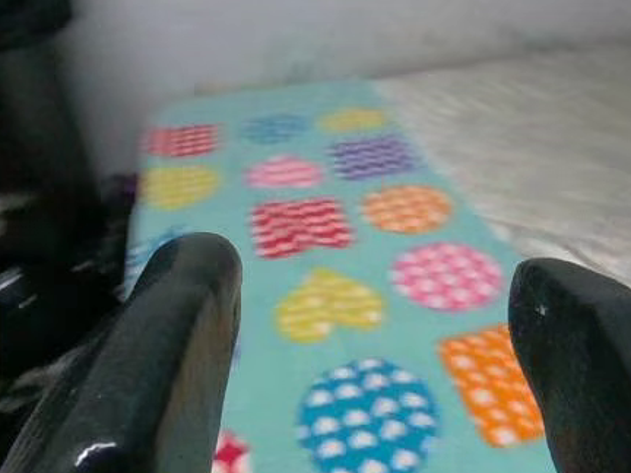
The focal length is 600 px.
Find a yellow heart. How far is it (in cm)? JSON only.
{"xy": [329, 300], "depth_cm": 69.7}
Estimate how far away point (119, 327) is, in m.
0.070
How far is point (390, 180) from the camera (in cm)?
92.2
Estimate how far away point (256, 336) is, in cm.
65.3
